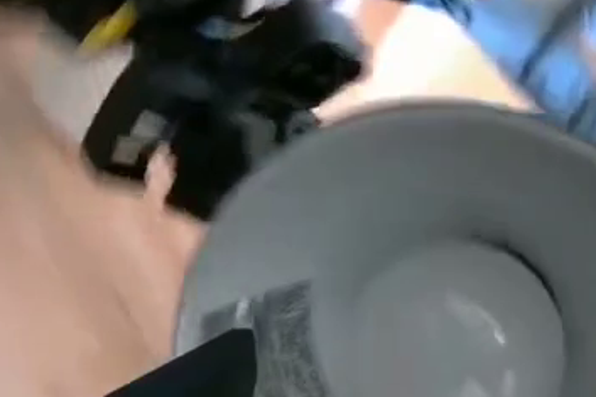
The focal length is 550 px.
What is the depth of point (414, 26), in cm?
129.1
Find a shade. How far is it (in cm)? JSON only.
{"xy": [323, 239], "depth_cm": 16.0}
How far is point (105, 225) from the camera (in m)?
0.495
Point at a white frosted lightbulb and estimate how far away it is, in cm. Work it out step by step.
Position in the image: (458, 350)
Endpoints: (354, 336), (563, 367)
Apparent size = √((563 - 354)² + (367 - 336)²) = 211 px
Real size ≈ 6.8 cm
Distance = focal length × real size / apparent size = 550 × 6.8 / 211 = 17.7 cm
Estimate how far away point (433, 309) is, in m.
0.177
